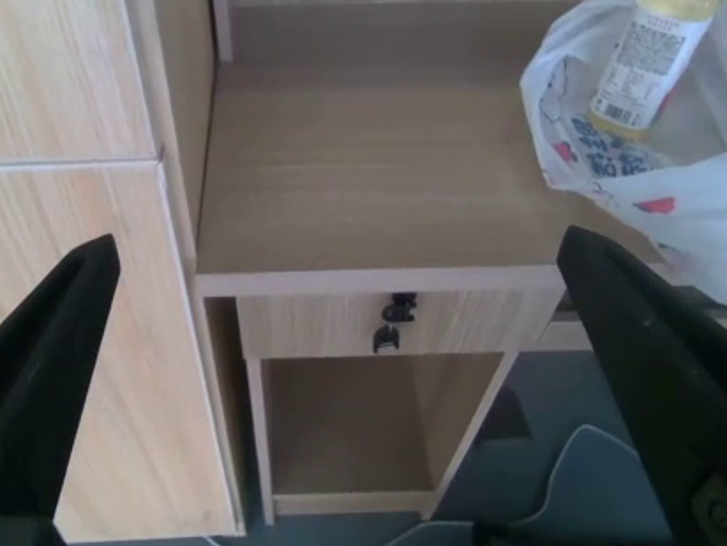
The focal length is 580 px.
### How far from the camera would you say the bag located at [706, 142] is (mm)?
637 mm.

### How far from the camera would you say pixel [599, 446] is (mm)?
1213 mm.

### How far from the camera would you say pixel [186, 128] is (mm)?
440 mm.

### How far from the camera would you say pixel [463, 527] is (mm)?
1093 mm.

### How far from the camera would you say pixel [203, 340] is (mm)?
549 mm.

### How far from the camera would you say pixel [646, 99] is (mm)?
601 mm.

